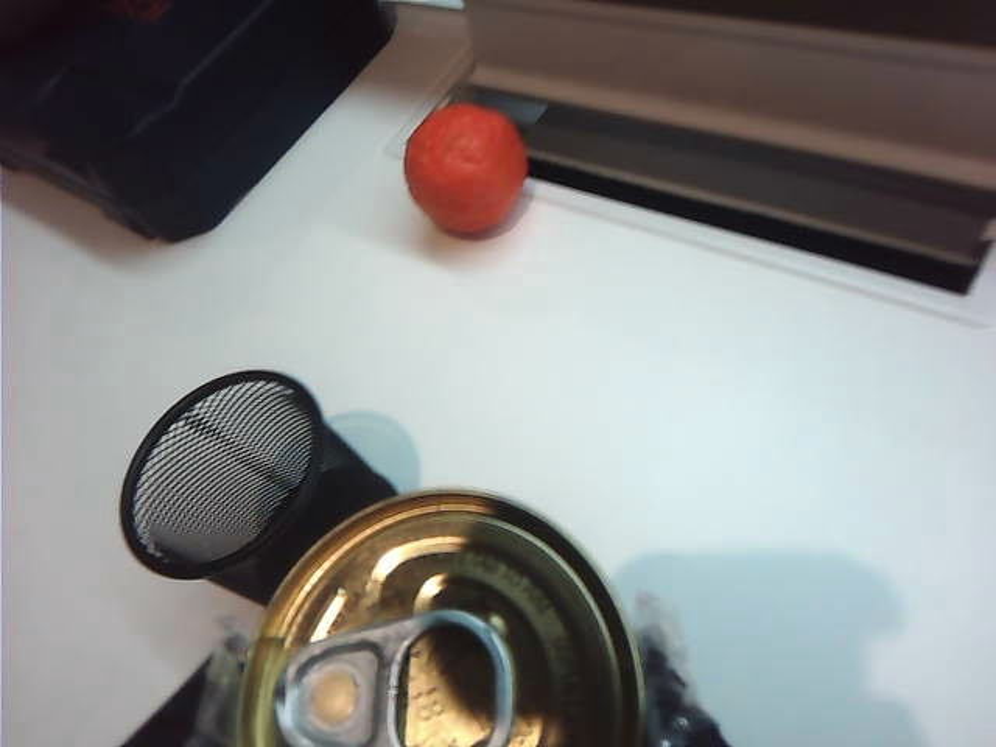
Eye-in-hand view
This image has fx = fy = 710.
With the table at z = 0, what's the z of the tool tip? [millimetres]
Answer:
226 millimeters
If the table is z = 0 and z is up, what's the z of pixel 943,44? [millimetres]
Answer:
57 millimeters
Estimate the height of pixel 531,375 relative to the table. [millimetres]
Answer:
0 millimeters
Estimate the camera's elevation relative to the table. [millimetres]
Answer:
320 millimeters
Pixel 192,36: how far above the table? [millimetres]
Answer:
93 millimeters
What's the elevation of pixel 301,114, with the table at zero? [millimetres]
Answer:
15 millimeters
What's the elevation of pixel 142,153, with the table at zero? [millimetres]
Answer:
78 millimeters
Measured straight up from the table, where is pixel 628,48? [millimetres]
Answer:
34 millimeters
